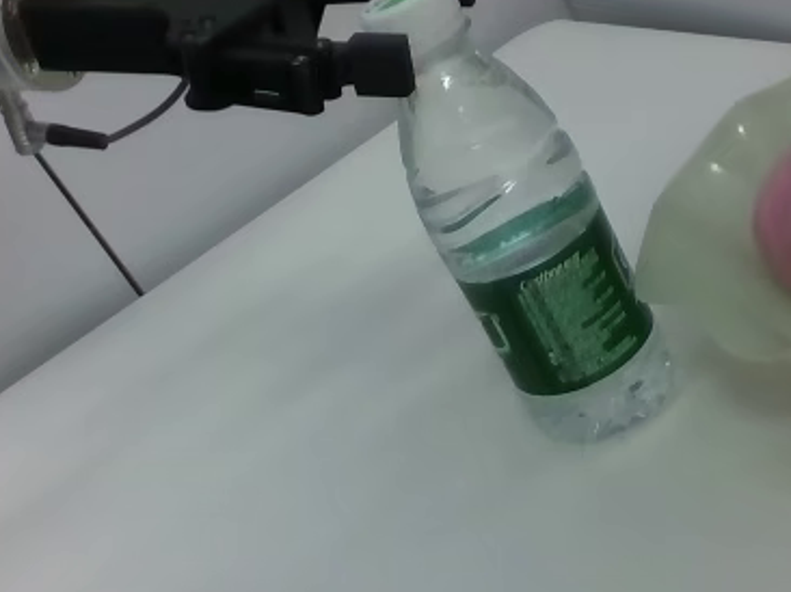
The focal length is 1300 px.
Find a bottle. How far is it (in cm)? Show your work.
Location: (537, 232)
Edges: (435, 244), (584, 170)
Apparent size = sqrt((584 - 435)^2 + (244 - 170)^2) = 166 px
Real size: about 5.8 cm
Depth = focal length * real size / apparent size = 1300 * 5.8 / 166 = 45.4 cm
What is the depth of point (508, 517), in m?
0.49
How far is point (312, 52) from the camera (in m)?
0.41
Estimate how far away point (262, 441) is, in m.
0.62
